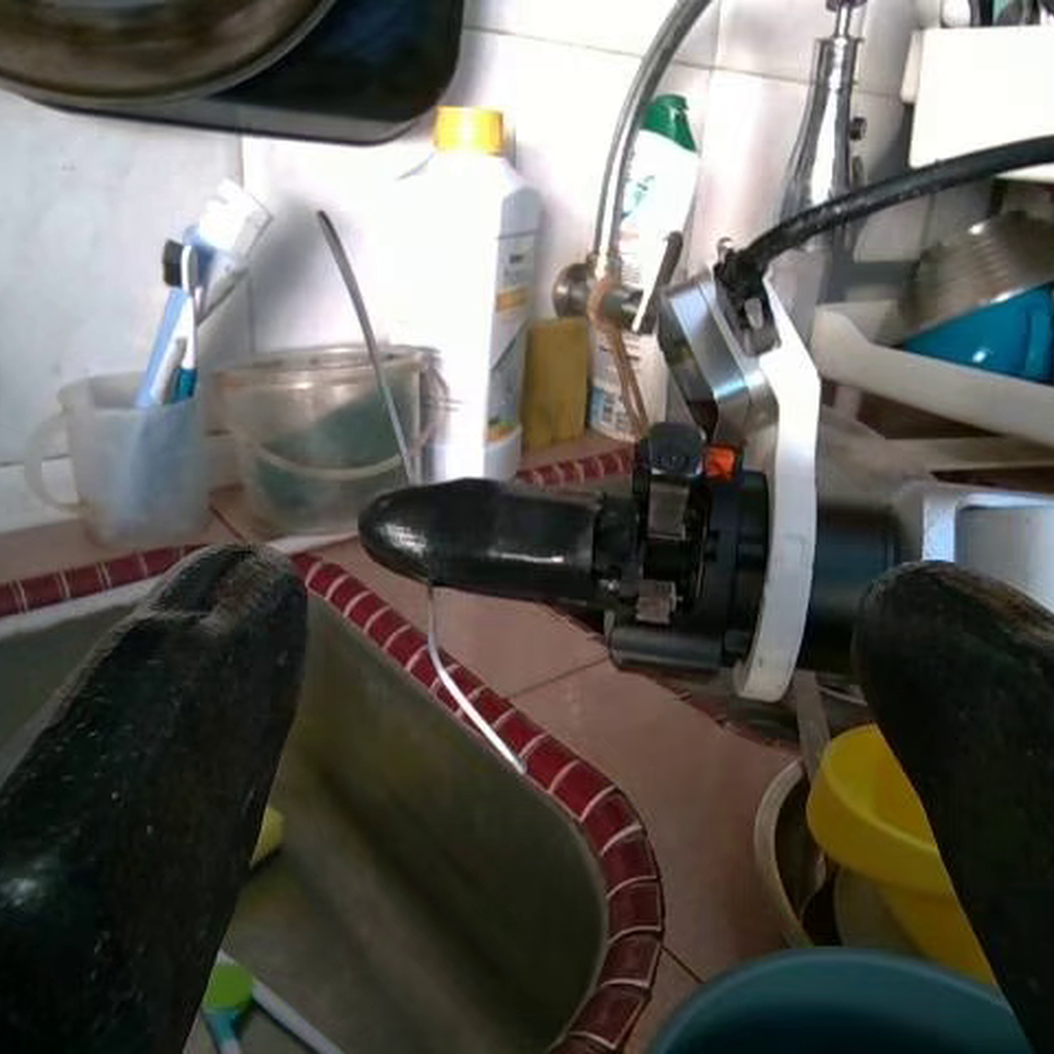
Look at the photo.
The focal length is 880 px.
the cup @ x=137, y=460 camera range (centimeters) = 43.7
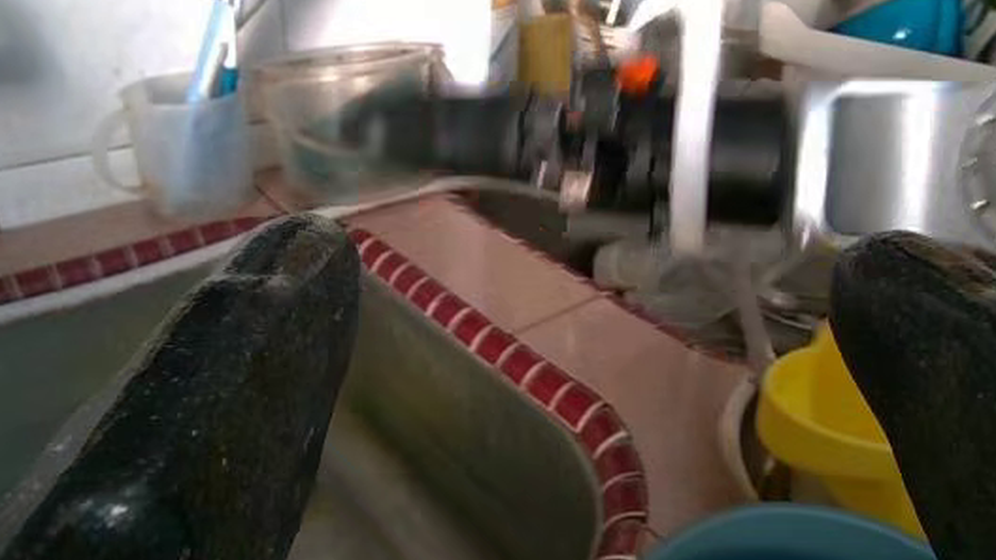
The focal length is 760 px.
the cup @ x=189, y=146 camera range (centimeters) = 44.2
